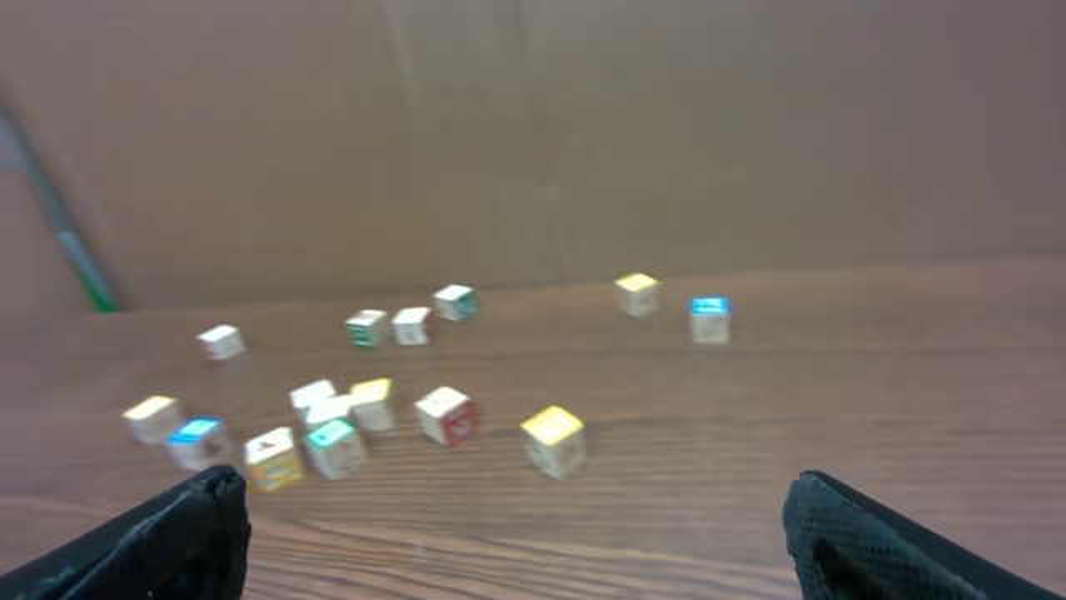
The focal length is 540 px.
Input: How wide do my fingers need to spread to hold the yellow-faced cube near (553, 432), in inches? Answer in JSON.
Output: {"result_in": 1.7}
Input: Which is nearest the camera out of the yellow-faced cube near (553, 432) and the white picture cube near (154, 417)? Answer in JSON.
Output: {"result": "yellow-faced cube"}
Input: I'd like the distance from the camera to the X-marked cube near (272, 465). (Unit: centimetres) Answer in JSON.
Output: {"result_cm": 39.4}
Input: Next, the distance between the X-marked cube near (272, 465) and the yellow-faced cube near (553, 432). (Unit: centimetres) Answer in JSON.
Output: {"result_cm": 21.1}
